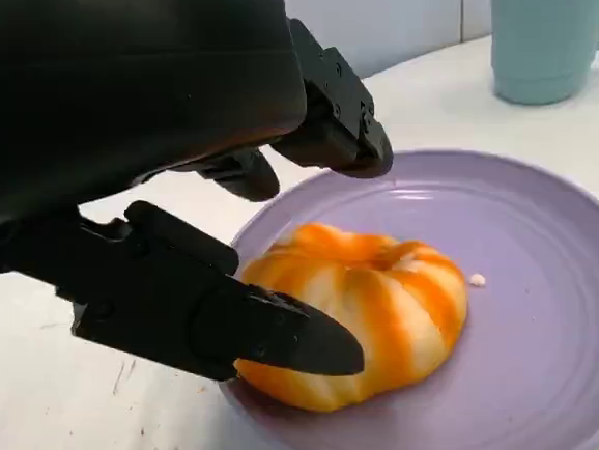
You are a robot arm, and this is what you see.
The estimated depth of the bread at (x=373, y=310) from the camera is 6.1 inches.
In this photo, of the surface at (x=107, y=90) and the plate at (x=557, y=289), the more distant one is the plate at (x=557, y=289).
The front-to-back separation from the surface at (x=591, y=381) back to the surface at (x=497, y=350) is 1.1 inches.
The Euclidean distance from the plate at (x=557, y=289) to the bread at (x=373, y=310) measures 3.7 inches.
The actual distance between the surface at (x=116, y=387) and the surface at (x=591, y=381) is close to 8.8 inches.
In this photo, of the surface at (x=545, y=3) and the surface at (x=116, y=387), the one closer to the camera is the surface at (x=116, y=387).
The depth gap between the surface at (x=298, y=428) and the farther surface at (x=444, y=169) is 3.4 inches.
